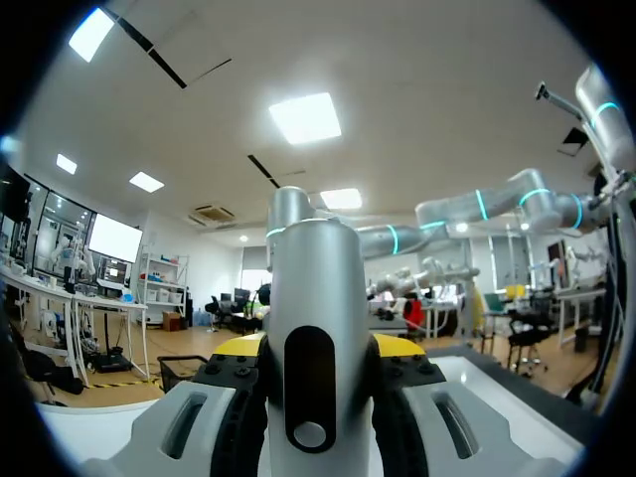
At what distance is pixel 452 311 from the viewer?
3.799 metres

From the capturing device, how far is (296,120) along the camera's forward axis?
5.849 feet

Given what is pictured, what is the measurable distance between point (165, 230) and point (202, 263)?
136.6 centimetres

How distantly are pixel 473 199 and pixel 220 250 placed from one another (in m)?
5.938

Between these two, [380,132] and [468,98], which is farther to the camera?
[380,132]

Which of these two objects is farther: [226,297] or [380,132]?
[226,297]

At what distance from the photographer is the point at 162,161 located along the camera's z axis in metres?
2.191

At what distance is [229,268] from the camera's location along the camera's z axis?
5.648 meters

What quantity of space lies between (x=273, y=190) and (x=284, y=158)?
2.852 ft

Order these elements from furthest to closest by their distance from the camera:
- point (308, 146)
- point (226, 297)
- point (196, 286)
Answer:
point (226, 297) → point (196, 286) → point (308, 146)

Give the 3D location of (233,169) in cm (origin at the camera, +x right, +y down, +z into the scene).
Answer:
(-126.4, -107.6, 263.1)

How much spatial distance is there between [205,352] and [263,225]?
117.33 inches

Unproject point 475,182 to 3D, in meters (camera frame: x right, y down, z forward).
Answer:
(2.443, -1.021, 2.616)

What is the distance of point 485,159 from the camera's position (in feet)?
6.745

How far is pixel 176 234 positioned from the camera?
4241 mm

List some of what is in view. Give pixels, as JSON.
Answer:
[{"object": "probe", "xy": [312, 327]}]

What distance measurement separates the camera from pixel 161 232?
3.854 meters

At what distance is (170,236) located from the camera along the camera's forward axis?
4.076 meters
